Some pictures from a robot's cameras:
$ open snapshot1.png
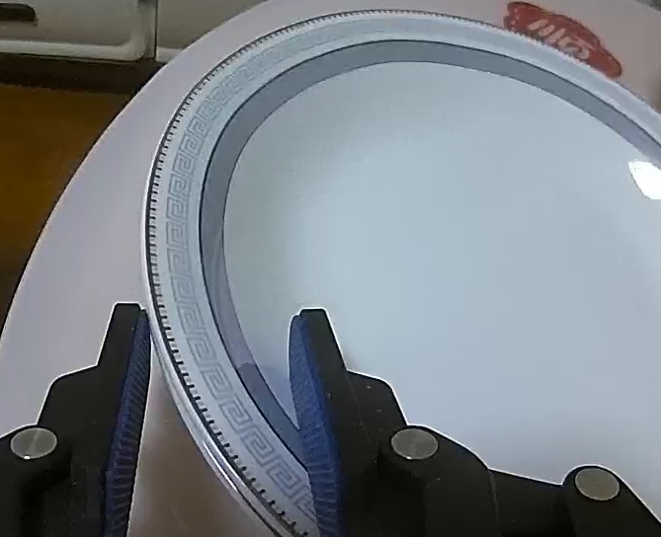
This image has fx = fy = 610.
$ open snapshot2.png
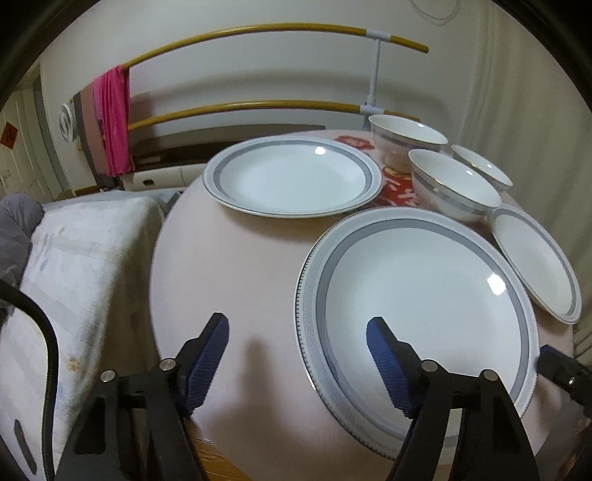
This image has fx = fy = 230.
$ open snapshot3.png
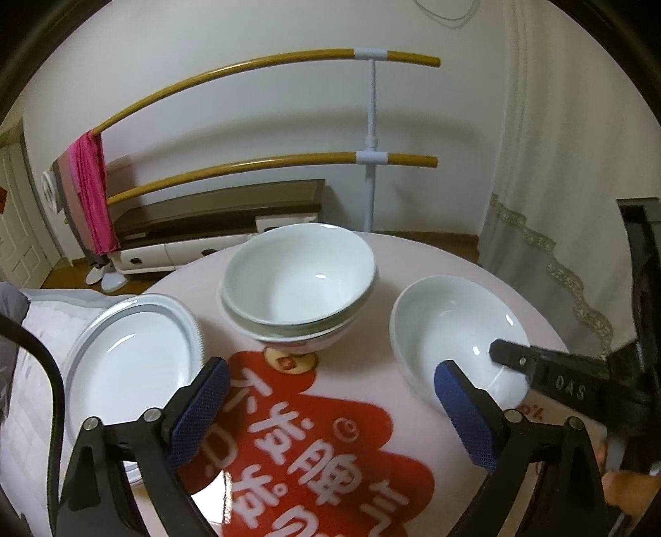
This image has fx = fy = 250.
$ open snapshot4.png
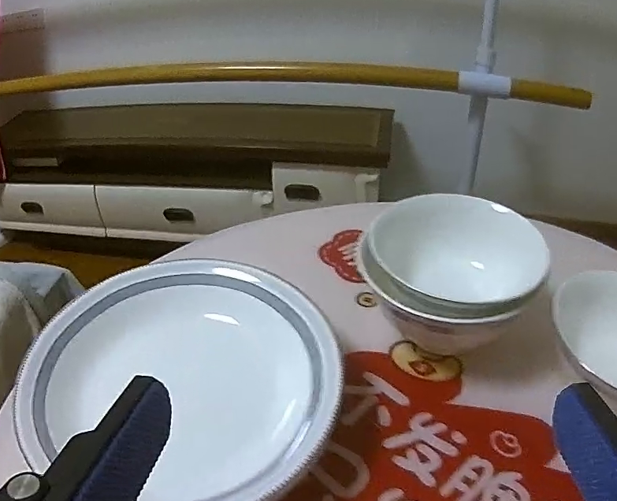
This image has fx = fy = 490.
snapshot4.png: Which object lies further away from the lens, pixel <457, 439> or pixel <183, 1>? pixel <183, 1>
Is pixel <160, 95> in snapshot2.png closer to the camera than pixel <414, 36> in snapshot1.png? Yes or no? no
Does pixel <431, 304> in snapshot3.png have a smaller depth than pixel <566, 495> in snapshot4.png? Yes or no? yes
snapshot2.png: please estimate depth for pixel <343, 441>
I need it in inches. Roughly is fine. about 4 inches
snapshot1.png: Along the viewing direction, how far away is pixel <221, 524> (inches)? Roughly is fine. about 5 inches
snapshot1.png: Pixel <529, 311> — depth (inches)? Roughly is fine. about 7 inches
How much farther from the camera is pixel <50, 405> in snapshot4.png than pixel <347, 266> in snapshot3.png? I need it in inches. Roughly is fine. 2 inches
